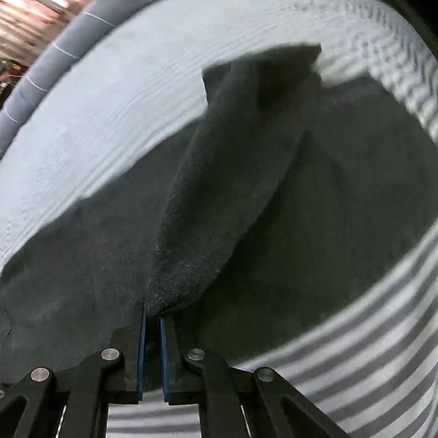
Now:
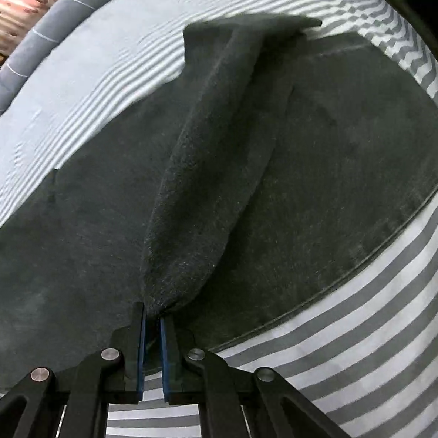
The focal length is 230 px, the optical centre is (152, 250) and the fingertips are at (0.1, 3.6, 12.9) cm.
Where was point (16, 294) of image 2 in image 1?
[34, 300]
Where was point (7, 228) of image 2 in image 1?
[31, 240]
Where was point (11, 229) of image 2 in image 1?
[36, 240]
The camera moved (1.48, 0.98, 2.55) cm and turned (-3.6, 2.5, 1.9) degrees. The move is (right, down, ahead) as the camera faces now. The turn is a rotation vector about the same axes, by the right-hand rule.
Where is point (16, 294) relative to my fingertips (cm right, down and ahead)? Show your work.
In image 1: (34, 300)
Lens distortion: too large to triangulate
Depth by eye ≈ 24.2 cm
Right of the camera ≈ -16.7 cm
Down from the camera ≈ 5.5 cm
Offset = (right, down, depth) − fingertips = (-16.7, 5.5, 24.2) − (0.1, 3.6, 12.9) = (-16.8, 1.9, 11.3) cm
Would the fingertips close on that exact spot? no
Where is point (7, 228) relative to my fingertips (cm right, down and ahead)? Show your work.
In image 1: (31, 240)
Lens distortion: too large to triangulate
Depth by eye ≈ 26.5 cm
Right of the camera ≈ -19.7 cm
Down from the camera ≈ -3.0 cm
Offset = (right, down, depth) − fingertips = (-19.7, -3.0, 26.5) − (0.1, 3.6, 12.9) = (-19.8, -6.6, 13.6) cm
Would the fingertips close on that exact spot? no
